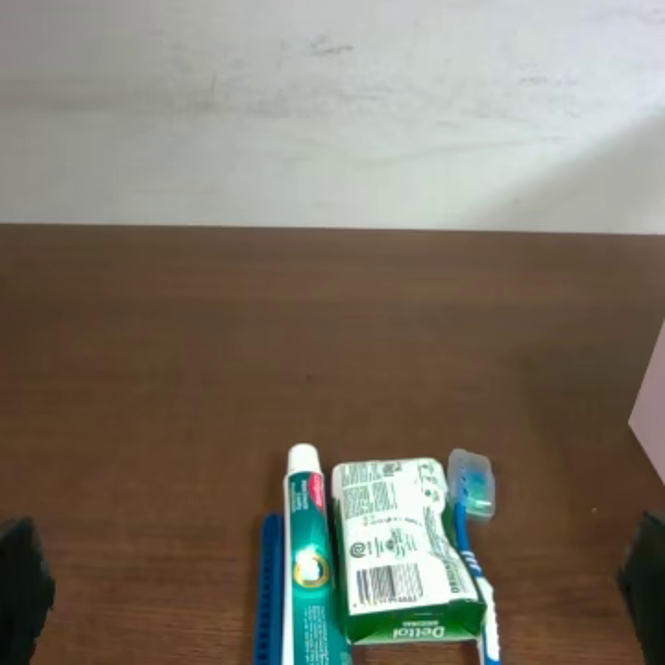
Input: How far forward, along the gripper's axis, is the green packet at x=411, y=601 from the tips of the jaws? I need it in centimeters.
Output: Something like 9.3cm.
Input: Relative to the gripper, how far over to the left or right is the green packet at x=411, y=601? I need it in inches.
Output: Approximately 1.1in to the right.
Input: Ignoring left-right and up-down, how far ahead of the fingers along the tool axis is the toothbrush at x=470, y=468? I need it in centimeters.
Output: The toothbrush at x=470, y=468 is 18.6cm ahead.
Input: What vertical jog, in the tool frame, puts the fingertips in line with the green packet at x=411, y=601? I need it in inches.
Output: Move 4.9in down.
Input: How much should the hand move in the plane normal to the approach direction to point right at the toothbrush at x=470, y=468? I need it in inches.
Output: It's 2.7in to the right and 5.2in down.
